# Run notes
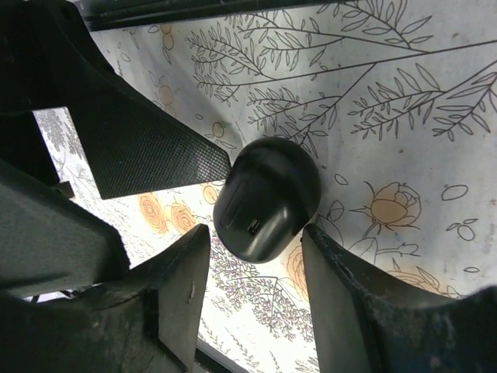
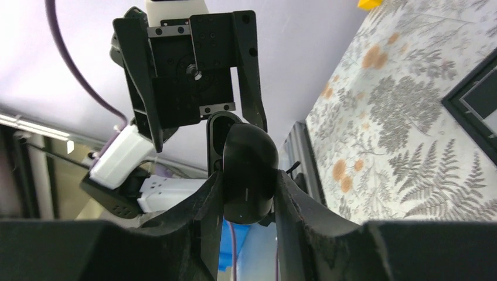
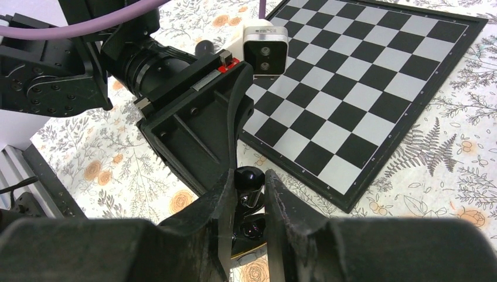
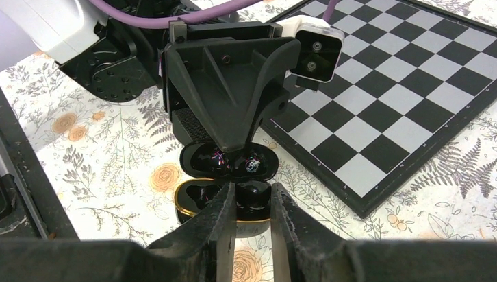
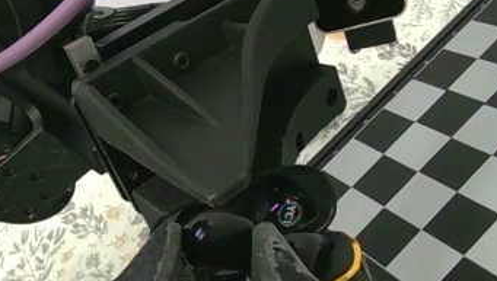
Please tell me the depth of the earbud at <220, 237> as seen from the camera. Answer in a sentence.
The earbud at <220, 237> sits about 5.6 inches away.

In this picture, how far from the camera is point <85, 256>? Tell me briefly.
Estimated at 24.0 inches.

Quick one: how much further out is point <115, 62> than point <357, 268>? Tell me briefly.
2.6 inches.

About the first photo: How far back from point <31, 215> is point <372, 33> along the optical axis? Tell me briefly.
About 1.1 inches.

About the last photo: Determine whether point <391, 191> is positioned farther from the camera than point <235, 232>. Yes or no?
yes

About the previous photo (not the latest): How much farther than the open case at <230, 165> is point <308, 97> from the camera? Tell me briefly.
Just about 8.1 inches.

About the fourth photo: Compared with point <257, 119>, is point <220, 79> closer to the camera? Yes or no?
yes

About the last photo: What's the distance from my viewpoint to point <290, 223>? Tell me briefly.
6.7 inches from the camera.

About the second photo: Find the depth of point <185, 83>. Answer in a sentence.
Its depth is about 9.6 inches.

